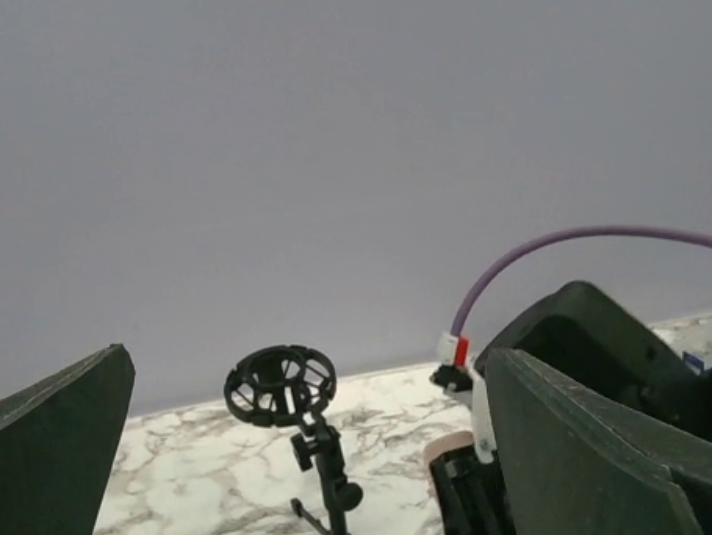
Q1. How far does pixel (x=370, y=476) lie from the point of view of this shot?
a. 65.7 centimetres b. 36.4 centimetres c. 20.2 centimetres
A1. a. 65.7 centimetres

Q2. Going by depth from the camera, is pixel (x=262, y=352) the nearer one relative to pixel (x=410, y=57)?
a. No b. Yes
A2. b. Yes

Q3. Under 88 centimetres from the camera, pixel (x=104, y=165)?
a. Yes b. No
A3. a. Yes

Q4. Distance between pixel (x=240, y=524) and pixel (x=262, y=352) please
a. 36.5 centimetres b. 20.3 centimetres
A4. b. 20.3 centimetres

Q5. What distance is there between pixel (x=370, y=476) and pixel (x=104, y=165)?
a. 43.5 centimetres b. 26.6 centimetres
A5. a. 43.5 centimetres

Q6. what depth is pixel (x=255, y=141) at
a. 33.5 centimetres b. 65.6 centimetres
A6. b. 65.6 centimetres

Q7. how far between pixel (x=573, y=531) and pixel (x=255, y=141)
a. 60.3 centimetres b. 38.2 centimetres
A7. a. 60.3 centimetres

Q8. How far back from the lens is pixel (x=240, y=524)?
a. 61.0 centimetres b. 31.8 centimetres
A8. a. 61.0 centimetres

